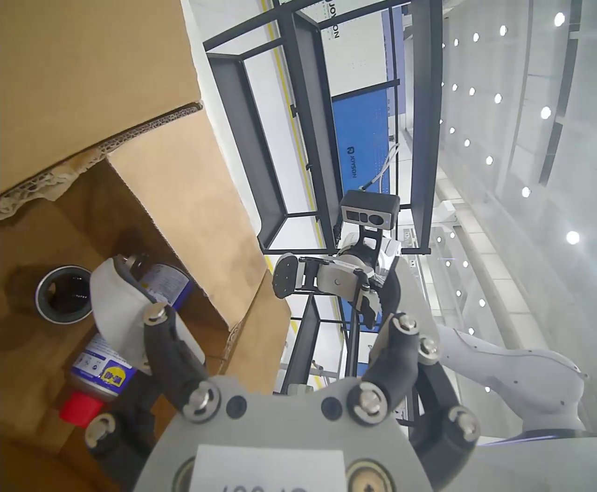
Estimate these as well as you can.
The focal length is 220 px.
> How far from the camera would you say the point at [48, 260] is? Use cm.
21.3 cm
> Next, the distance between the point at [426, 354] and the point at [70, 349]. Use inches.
13.1 in
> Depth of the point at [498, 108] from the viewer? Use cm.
366.0 cm
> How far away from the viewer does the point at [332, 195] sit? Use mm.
940 mm
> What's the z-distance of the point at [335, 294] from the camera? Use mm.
300 mm
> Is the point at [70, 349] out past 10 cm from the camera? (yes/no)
Yes
